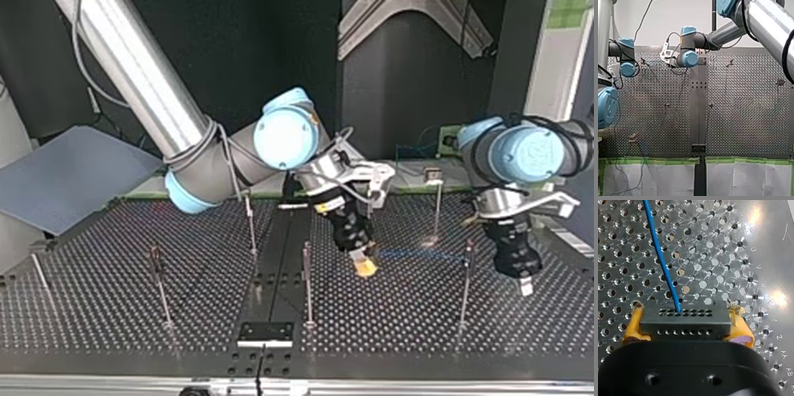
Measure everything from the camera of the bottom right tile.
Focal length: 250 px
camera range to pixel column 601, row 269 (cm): 28.0
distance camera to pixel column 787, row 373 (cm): 28.7
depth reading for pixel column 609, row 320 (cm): 28.2
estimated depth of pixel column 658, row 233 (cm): 28.5
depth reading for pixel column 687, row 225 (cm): 28.0
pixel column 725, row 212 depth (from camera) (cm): 28.3
